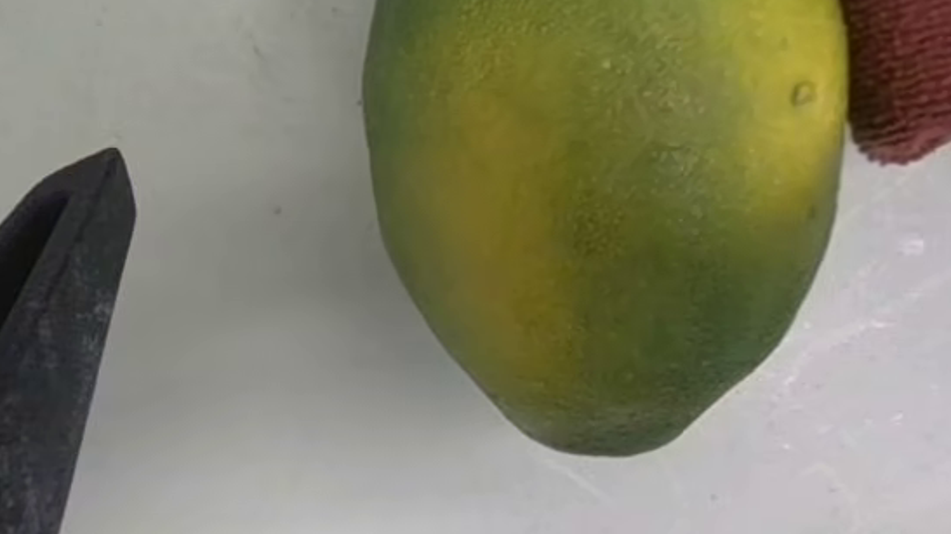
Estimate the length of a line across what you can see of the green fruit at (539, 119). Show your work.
Real size ≈ 5.9 cm
Opposite edges: (364, 97), (839, 158)
Apparent size = √((839 - 364)² + (158 - 97)²) = 479 px
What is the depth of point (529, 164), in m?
0.13
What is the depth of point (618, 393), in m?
0.14
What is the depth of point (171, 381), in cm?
19.4
